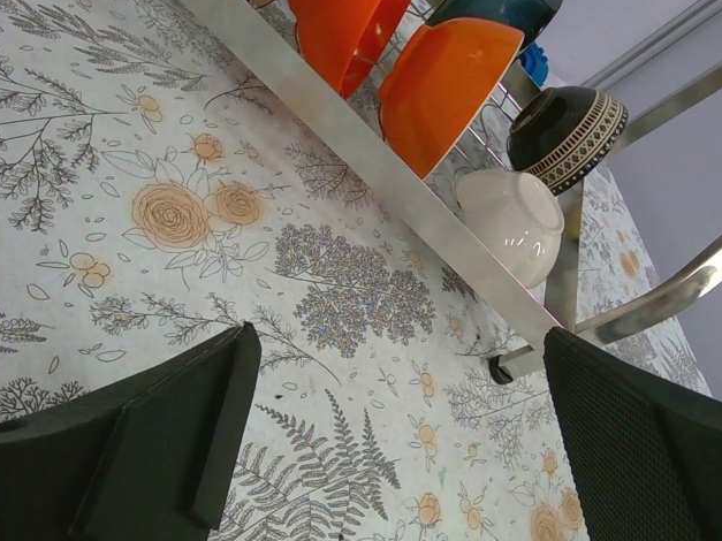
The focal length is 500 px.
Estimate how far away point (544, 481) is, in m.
0.374
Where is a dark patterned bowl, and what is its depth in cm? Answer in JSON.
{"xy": [564, 127], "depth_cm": 40.8}
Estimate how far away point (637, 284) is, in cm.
68.7
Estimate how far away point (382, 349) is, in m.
0.320
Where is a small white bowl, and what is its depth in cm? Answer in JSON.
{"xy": [514, 219], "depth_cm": 34.0}
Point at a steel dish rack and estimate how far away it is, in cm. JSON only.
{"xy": [374, 158], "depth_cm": 28.7}
